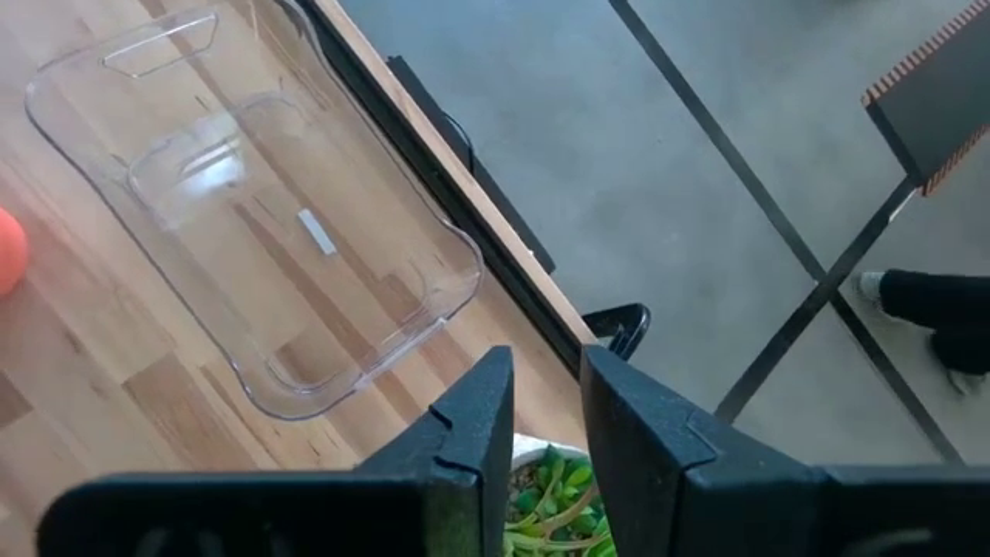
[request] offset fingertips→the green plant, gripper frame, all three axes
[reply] 2.0 centimetres to the right, 17.1 centimetres down and 12.2 centimetres forward to get there.
